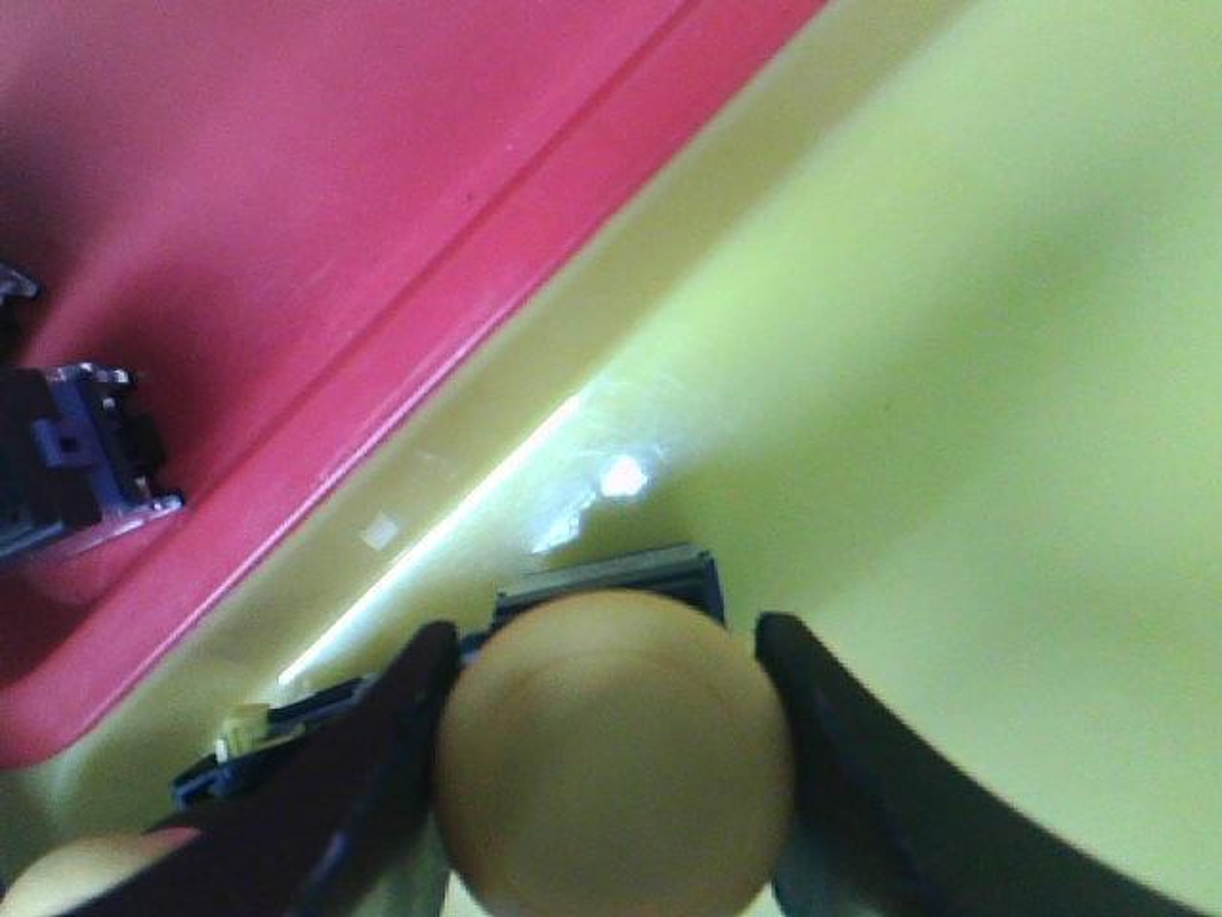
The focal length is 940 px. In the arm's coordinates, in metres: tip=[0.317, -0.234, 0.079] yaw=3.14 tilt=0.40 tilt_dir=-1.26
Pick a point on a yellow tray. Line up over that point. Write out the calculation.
Yellow tray: pixel (888, 354)
Where the gripper would land: (629, 694)
Offset right in the image ≈ 0.042 m
Offset up in the image ≈ 0.047 m
Image right, in the arm's axes = (cos(yaw), sin(yaw)) = (cos(3.14), sin(3.14)) = (-1.000, 0.002)
Image up, in the arm's axes = (-sin(yaw), cos(yaw)) = (-0.002, -1.000)
Move = offset right × image right + offset up × image up = 0.042 × (-1.000, 0.002) + 0.047 × (-0.002, -1.000) = (-0.042, -0.047) m
Goal = tip + move = (0.317, -0.234) + (-0.042, -0.047) = (0.275, -0.281) m
Distance to move = √((-0.042)² + (-0.047)²) = 0.063 m
Lined up to begin with (within 0.02 m)? 0.063 ≥ 0.02, so no
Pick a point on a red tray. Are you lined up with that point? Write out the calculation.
Red tray: pixel (277, 209)
Where the gripper would land: (629, 694)
Offset right in the image ≈ -0.074 m
Offset up in the image ≈ 0.080 m
Image right, in the arm's axes = (cos(yaw), sin(yaw)) = (cos(3.14), sin(3.14)) = (-1.000, 0.002)
Image up, in the arm's axes = (-sin(yaw), cos(yaw)) = (-0.002, -1.000)
Move = offset right × image right + offset up × image up = -0.074 × (-1.000, 0.002) + 0.080 × (-0.002, -1.000) = (0.074, -0.080) m
Goal = tip + move = (0.317, -0.234) + (0.074, -0.080) = (0.391, -0.314) m
Distance to move = √(0.074² + (-0.080)²) = 0.109 m
Lined up (within 0.02 m)? 0.109 ≥ 0.02, so no
